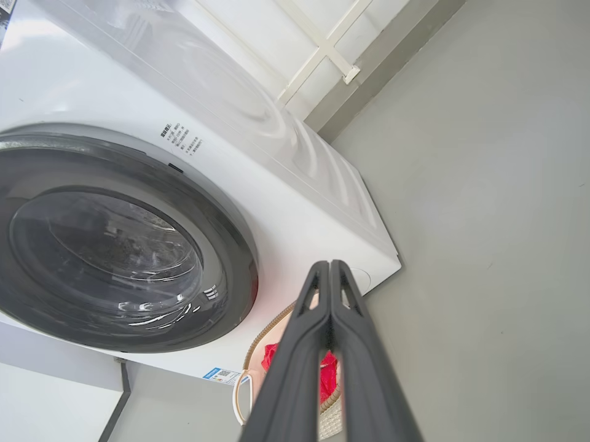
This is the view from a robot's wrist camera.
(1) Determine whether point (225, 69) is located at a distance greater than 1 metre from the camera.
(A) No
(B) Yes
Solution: (A) No
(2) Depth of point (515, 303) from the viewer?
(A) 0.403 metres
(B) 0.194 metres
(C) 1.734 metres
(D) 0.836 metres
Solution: (A) 0.403 metres
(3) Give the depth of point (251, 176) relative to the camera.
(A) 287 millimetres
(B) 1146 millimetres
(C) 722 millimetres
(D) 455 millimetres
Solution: (D) 455 millimetres
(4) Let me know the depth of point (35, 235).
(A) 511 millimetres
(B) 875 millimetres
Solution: (A) 511 millimetres
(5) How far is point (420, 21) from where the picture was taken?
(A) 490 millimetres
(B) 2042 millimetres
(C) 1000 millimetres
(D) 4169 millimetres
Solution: (C) 1000 millimetres
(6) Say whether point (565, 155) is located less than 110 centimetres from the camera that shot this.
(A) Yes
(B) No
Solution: (A) Yes
